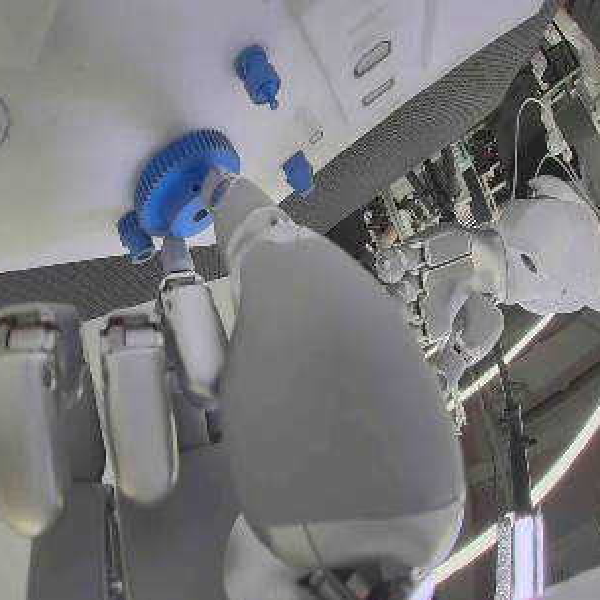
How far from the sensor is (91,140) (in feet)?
0.24

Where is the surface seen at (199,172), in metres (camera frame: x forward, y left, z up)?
(0.116, 0.047, 0.049)

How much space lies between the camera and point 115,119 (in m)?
0.07

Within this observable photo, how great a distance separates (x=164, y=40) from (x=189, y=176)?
0.06m

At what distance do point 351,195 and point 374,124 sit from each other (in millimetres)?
223

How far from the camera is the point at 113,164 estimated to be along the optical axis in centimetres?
9.1

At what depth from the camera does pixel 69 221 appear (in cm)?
10.0

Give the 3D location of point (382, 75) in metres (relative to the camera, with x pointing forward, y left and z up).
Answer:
(0.138, -0.055, 0.107)

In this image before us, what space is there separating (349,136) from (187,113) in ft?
0.52

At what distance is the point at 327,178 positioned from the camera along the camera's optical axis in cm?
29.5

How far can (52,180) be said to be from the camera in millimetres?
72

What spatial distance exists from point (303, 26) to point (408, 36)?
0.07 meters

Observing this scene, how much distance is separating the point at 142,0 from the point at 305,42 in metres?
0.07

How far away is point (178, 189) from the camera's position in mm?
114

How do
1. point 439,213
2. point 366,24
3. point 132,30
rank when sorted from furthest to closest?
point 439,213, point 366,24, point 132,30

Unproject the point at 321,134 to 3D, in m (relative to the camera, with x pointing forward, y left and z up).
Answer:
(0.146, -0.015, 0.077)

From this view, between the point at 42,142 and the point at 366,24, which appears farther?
the point at 366,24

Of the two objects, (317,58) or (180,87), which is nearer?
(180,87)

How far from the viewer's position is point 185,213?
118mm

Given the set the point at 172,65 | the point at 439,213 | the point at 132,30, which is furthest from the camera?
the point at 439,213

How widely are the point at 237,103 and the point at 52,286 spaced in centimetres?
17.8

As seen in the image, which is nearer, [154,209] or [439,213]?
[154,209]

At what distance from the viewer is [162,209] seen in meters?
0.12
